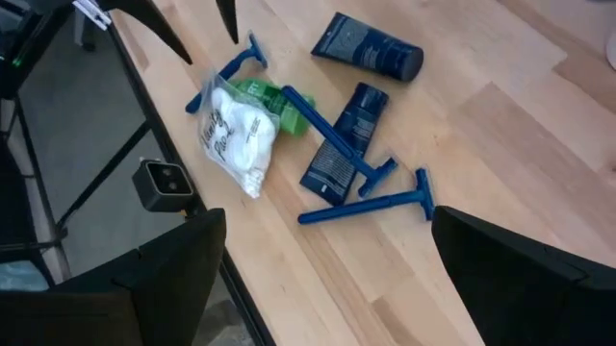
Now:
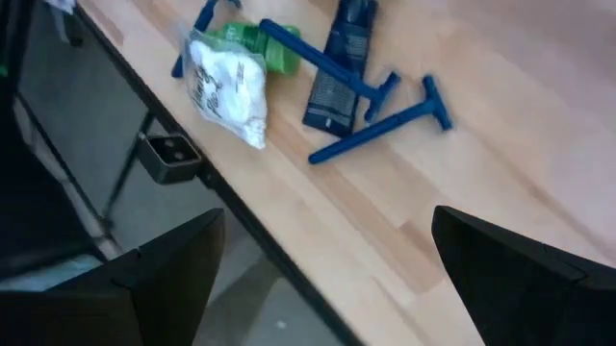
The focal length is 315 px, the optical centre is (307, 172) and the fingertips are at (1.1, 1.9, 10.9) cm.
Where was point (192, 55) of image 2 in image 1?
[212, 99]
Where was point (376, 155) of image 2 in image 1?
[362, 229]
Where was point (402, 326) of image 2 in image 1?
out of view
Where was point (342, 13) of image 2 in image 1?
[356, 98]
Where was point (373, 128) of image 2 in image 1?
[365, 203]
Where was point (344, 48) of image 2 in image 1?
[352, 127]
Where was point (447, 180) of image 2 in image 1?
[423, 266]
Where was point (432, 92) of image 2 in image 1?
[423, 184]
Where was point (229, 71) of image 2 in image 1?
[244, 122]
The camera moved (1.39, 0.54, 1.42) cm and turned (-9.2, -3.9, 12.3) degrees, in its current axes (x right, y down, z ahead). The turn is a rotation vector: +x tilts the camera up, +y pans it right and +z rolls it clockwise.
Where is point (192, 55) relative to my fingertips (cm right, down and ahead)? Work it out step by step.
Same point in image 1: (212, 99)
Lens distortion: small
Without the rotation = (212, 99) rotated by (9.2, 3.9, -12.3) degrees = (212, 66)
Parallax in x = 212 − 192 = 20 px
Pixels from centre = 212 − 307 = -95 px
Depth = (focal length × move right − pixels from centre × move ahead) ÷ parallax = (315 × 1.39 − (-95) × 1.42) ÷ 20 = (437.85 − (-134.9)) ÷ 20 = 572.75 ÷ 20 = 28.6 cm
Right of the camera ≈ -10.6 cm
Down from the camera ≈ -10.7 cm
Offset = (right, down, depth) − fingertips = (-10.6, -10.7, 28.6) − (1.1, 1.9, 10.9) = (-11.7, -12.6, 17.7) cm
If I closed now, would that point be between the fingertips? no
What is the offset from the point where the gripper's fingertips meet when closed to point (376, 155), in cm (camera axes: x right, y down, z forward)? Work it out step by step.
Same point in image 1: (362, 229)
Lens distortion: small
Without the rotation = (362, 229) rotated by (9.2, 3.9, -12.3) degrees = (389, 163)
Parallax in x = 389 − 376 = 13 px
Pixels from centre = 389 − 307 = 82 px
Depth = (focal length × move right − pixels from centre × move ahead) ÷ parallax = (315 × 1.39 − 82 × 1.42) ÷ 13 = (437.85 − 116.44) ÷ 13 = 321.41 ÷ 13 = 24.7 cm
Right of the camera = (x − centre x) × depth ÷ focal length = (376 − 307) × 24.7 ÷ 315 = 5.4 cm
Down from the camera = (y − centre y) × depth ÷ focal length = (155 − 172) × 24.7 ÷ 315 = -1.3 cm
Offset = (right, down, depth) − fingertips = (5.4, -1.3, 24.7) − (1.1, 1.9, 10.9) = (4.3, -3.2, 13.8) cm
If I closed now, would that point be between the fingertips? no
